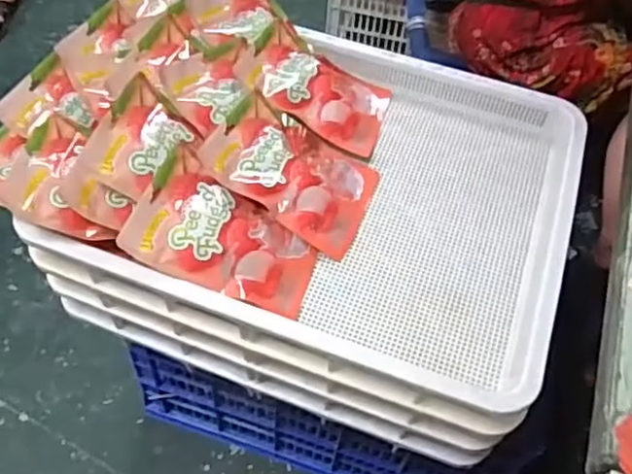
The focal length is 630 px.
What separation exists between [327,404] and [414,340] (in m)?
0.151

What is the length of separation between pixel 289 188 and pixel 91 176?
9.00 inches

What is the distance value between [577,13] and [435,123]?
1.252 ft

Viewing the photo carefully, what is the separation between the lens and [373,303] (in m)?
0.757

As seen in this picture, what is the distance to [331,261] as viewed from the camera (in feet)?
2.522

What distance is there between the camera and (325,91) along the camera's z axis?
2.855ft

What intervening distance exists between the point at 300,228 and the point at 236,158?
118 mm

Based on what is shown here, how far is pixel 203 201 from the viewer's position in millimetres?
732

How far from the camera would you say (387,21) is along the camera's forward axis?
1.657m

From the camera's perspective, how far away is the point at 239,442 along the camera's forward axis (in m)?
1.234

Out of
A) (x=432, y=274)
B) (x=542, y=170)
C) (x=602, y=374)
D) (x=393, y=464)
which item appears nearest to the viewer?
(x=602, y=374)

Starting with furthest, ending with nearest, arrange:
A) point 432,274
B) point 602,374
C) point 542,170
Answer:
point 542,170, point 432,274, point 602,374

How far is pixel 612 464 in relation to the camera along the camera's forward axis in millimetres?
612

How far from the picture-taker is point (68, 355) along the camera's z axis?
1353 millimetres

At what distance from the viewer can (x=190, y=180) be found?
74.1 centimetres

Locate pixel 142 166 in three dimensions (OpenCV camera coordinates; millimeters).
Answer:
(-201, -81, 725)

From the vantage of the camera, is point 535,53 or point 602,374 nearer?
point 602,374

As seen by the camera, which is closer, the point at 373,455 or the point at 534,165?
the point at 534,165

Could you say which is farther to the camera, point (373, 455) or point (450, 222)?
point (373, 455)

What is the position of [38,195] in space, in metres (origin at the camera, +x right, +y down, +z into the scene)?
(-0.308, -0.046, 0.696)

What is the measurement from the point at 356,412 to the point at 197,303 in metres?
0.246

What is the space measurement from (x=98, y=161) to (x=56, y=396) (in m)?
0.776

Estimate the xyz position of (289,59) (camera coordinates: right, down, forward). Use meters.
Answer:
(-0.038, -0.252, 0.893)
